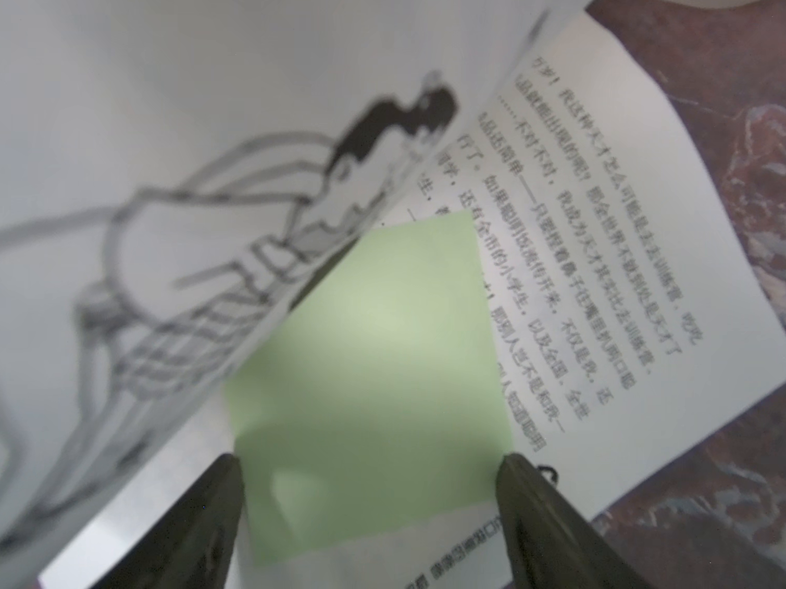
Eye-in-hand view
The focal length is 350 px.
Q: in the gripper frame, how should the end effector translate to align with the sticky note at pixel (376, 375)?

Needs 0.1 centimeters to the right and 1.8 centimeters up to point at the sticky note at pixel (376, 375).

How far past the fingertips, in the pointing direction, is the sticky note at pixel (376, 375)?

Looks like 1.5 centimeters.

